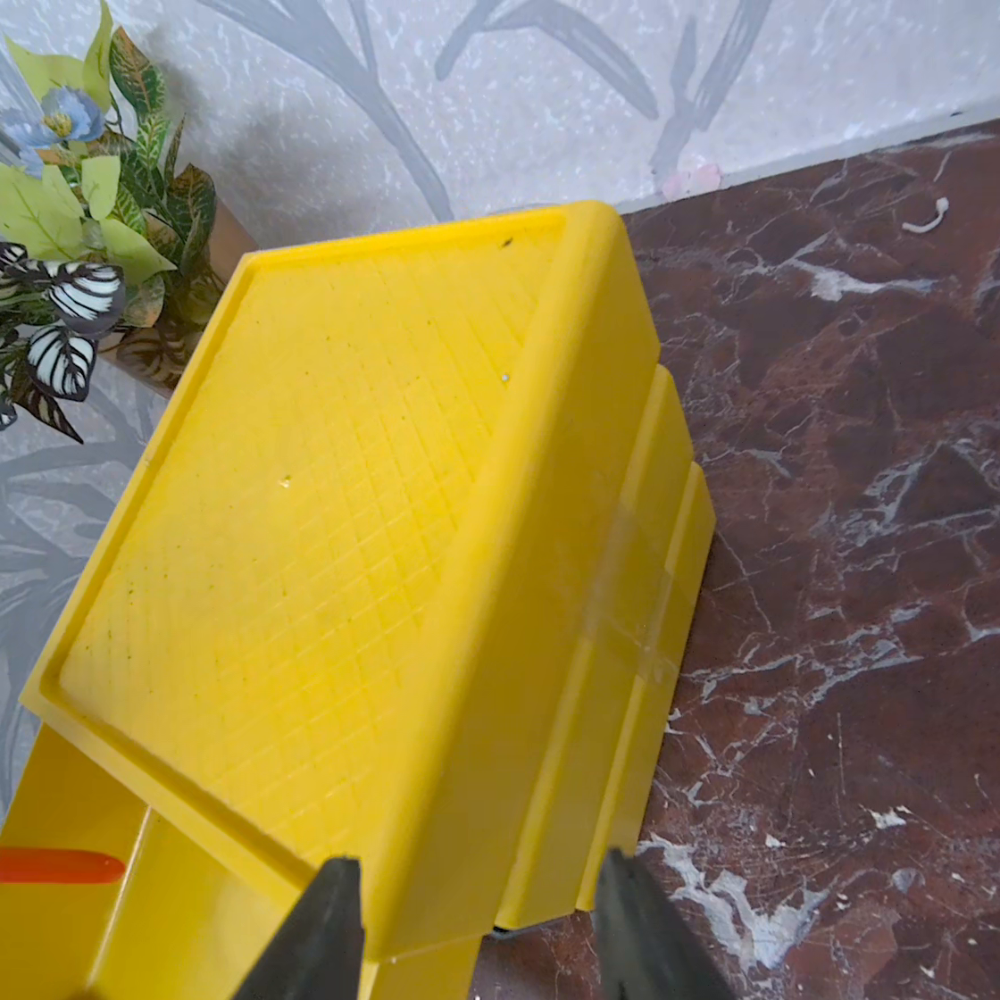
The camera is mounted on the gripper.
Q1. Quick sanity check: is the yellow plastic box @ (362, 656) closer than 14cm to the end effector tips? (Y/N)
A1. Y

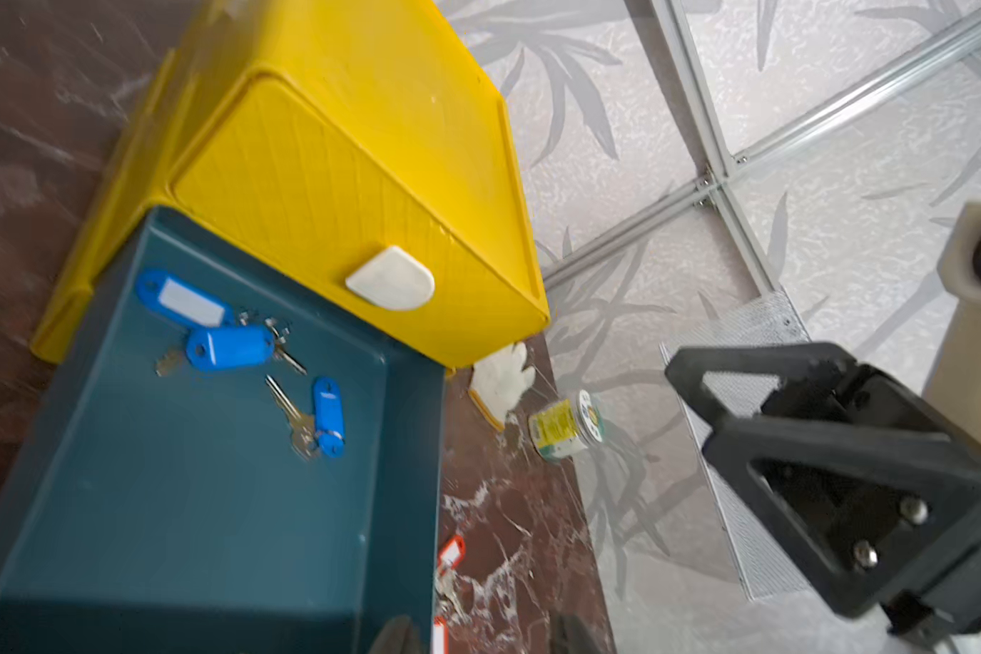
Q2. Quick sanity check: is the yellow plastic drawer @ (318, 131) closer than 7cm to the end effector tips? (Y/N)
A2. N

